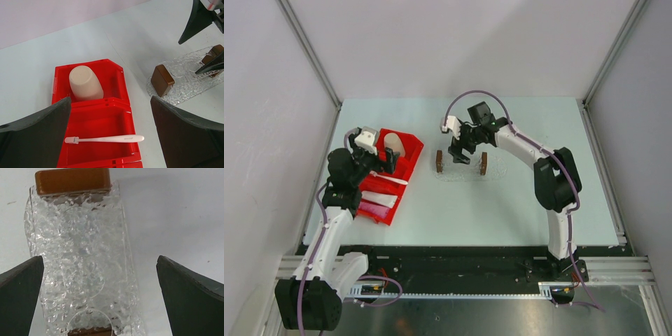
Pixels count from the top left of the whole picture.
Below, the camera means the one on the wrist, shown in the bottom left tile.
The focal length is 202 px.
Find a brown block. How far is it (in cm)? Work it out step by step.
Location: (72, 181)
Edge pixels: (36, 185), (110, 178)
Size in pixels = sqrt((110 - 36)**2 + (185 - 178)**2) = 74 px
Real size ~ 6.0 cm
Depth = focal length * real size / size in pixels = 202 * 6.0 / 74 = 16.4 cm
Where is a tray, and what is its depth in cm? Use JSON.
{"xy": [81, 262], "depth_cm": 24.4}
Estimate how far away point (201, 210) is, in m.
0.255
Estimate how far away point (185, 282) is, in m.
0.100
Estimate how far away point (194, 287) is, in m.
0.089
